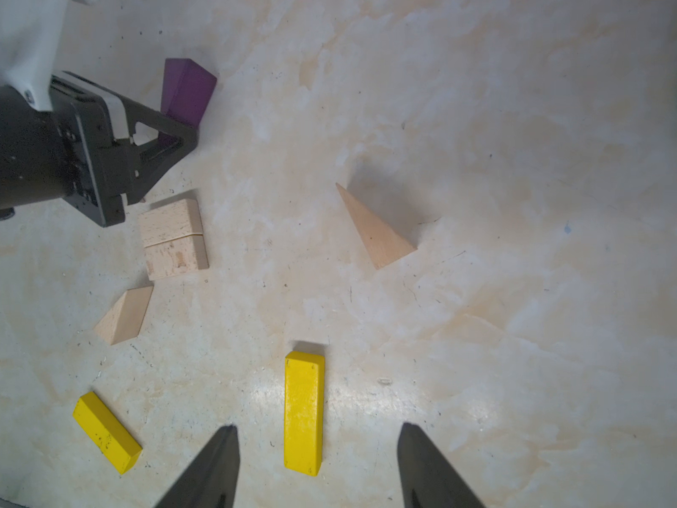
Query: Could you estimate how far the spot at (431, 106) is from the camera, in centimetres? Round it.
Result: Looks like 19 centimeters.
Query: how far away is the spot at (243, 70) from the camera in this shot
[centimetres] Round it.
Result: Around 23 centimeters.
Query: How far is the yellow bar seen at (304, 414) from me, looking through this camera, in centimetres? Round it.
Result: Roughly 22 centimeters from the viewpoint.
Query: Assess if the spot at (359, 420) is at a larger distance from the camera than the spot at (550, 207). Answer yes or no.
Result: Yes.
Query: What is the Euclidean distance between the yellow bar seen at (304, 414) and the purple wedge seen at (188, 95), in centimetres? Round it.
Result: Estimated: 25 centimeters.
